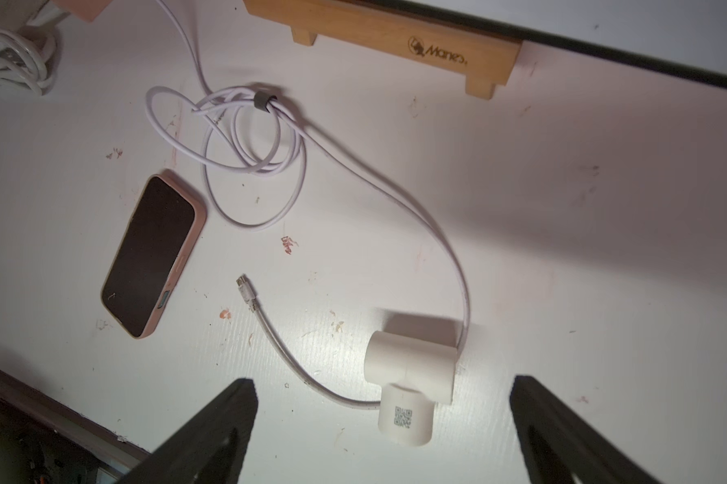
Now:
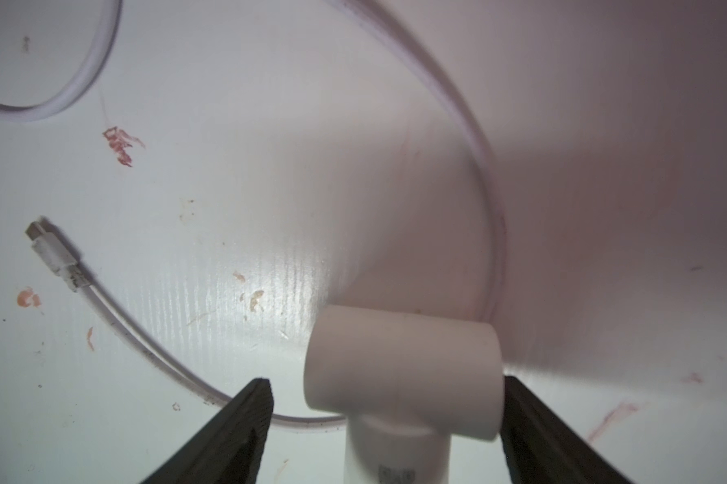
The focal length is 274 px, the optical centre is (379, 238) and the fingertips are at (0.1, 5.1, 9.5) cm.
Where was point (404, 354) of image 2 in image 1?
[411, 354]
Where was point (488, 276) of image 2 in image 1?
[460, 324]
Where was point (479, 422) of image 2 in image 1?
[444, 390]
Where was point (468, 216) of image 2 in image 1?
[450, 292]
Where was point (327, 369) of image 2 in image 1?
[374, 359]
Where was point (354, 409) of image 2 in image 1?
[385, 379]
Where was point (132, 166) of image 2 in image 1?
[291, 254]
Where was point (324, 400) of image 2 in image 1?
[373, 372]
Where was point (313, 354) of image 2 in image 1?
[370, 350]
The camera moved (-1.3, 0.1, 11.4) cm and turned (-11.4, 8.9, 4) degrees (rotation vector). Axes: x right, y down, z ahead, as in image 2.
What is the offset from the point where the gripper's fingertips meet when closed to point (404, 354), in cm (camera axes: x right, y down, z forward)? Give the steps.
Match in image 1: (411, 354)
Lens distortion: small, but non-square pixels can throw off triangulation
Depth by eye ≈ 8.6 cm
Right of the camera ≈ 0.8 cm
Down from the camera ≈ 3.4 cm
From the fingertips = (right, down, depth) − fingertips = (0.8, 3.4, 8.6) − (0.1, 5.1, 9.5) = (0.7, -1.7, -0.9) cm
Would closing now pinch that exact spot? no
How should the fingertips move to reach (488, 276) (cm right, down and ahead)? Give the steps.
Match in image 1: (460, 324)
Lens distortion: small
Without the rotation = (460, 324) rotated by (11.4, -8.9, -4) degrees = (417, 261)
Shift in x = 417 − 488 = -71 px
Pixels from centre = 417 − 379 = 38 px
Depth = (focal length × move right − pixels from centre × move ahead) ÷ shift = (274 × (-1.3) − 38 × 11.4) ÷ (-71) = (-356.2 − 433.2) ÷ (-71) = -789.4 ÷ (-71) = 11.1 cm
Right of the camera = (x − centre x) × depth ÷ focal length = (488 − 379) × 11.1 ÷ 274 = 4.4 cm
Down from the camera = (y − centre y) × depth ÷ focal length = (276 − 238) × 11.1 ÷ 274 = 1.5 cm
From the fingertips = (right, down, depth) − fingertips = (4.4, 1.5, 11.1) − (0.1, 5.1, 9.5) = (4.3, -3.6, 1.6) cm
Would closing now pinch that exact spot? no
